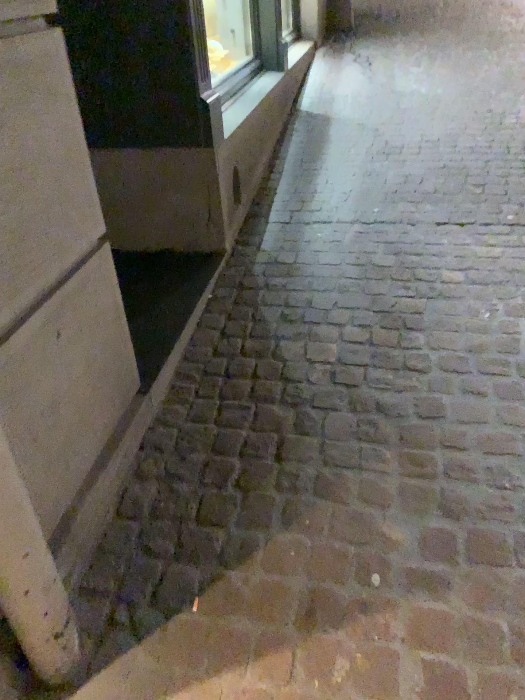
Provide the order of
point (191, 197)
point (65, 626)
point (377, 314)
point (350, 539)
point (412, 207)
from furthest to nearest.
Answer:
point (412, 207) > point (191, 197) > point (377, 314) > point (350, 539) > point (65, 626)

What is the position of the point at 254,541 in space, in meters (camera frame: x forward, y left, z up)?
(1.40, 0.02, -0.48)

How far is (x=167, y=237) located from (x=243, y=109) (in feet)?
3.75

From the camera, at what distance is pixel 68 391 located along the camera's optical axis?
1.31 meters

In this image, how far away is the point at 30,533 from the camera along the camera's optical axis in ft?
3.16

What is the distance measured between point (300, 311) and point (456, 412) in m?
0.73

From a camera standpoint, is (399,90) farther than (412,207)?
Yes

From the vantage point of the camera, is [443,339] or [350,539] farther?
[443,339]

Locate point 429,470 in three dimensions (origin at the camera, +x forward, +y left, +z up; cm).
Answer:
(155, -45, -34)

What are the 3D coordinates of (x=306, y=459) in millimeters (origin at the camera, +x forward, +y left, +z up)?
(1602, -124, -323)

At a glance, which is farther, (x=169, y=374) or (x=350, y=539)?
(x=169, y=374)

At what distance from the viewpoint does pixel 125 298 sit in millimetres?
2264

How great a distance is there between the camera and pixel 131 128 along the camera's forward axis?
93.4 inches

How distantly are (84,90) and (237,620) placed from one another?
6.71 ft

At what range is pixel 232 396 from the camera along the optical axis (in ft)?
6.01

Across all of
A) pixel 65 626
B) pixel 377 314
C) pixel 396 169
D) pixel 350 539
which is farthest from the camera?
pixel 396 169

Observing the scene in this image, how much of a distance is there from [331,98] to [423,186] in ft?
5.97

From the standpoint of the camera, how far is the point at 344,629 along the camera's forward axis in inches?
47.9

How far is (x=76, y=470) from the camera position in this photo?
1.38 meters

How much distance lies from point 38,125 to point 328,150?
2.73m

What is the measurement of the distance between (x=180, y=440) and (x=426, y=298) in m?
1.12

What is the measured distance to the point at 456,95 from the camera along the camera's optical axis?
440cm

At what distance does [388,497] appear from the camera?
1483 millimetres
